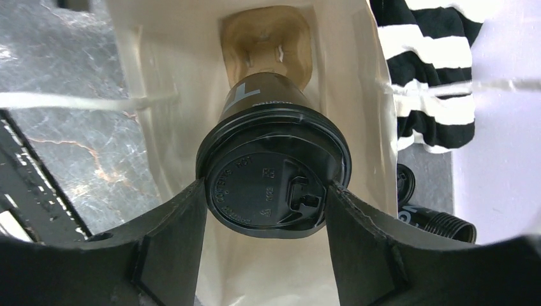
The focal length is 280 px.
**Question:** Camera-to-pixel (184, 211) range? Tell me briefly.
**Answer:** Close to 0.102 metres.

**Question:** Camera-to-pixel (249, 143) range? Tell me briefly.
**Answer:** Close to 0.131 metres.

**Question:** Camera-to-pixel (538, 139) range? Tell me briefly.
**Answer:** Close to 0.518 metres.

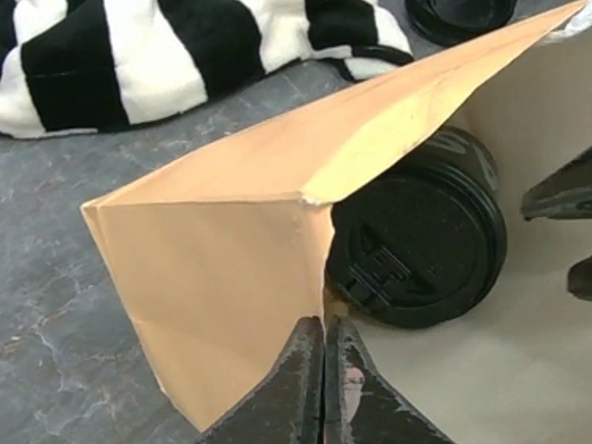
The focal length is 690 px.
**Question:** Camera-to-pixel (451, 10) range? Tell me briefly.
**Answer:** Close to 0.570 metres.

**Question:** Camera-to-pixel (199, 7) range? Tell me briefly.
**Answer:** Close to 0.496 metres.

**Question:** Camera-to-pixel (302, 333) range? Tell me briefly.
**Answer:** Close to 0.131 metres.

